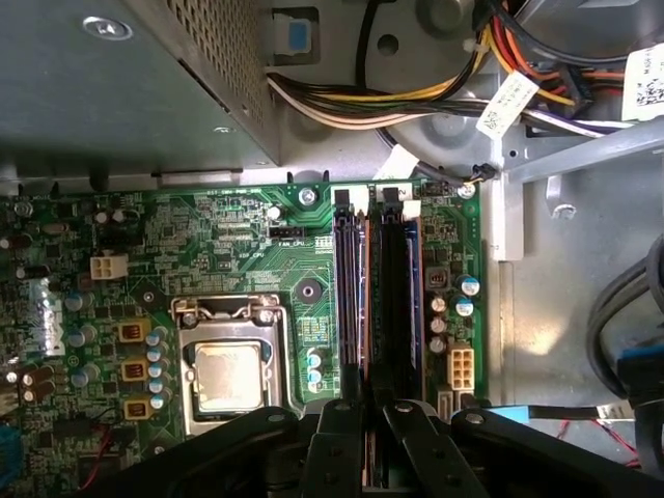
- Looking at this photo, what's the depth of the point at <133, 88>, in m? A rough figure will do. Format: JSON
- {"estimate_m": 0.08}
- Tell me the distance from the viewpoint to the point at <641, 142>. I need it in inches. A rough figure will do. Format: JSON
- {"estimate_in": 4}
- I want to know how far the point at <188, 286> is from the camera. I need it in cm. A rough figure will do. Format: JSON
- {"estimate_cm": 19}
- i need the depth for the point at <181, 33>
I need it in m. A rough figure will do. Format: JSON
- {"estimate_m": 0.07}
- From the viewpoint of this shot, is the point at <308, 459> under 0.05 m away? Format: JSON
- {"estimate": false}
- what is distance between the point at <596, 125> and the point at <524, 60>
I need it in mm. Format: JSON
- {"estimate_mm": 45}
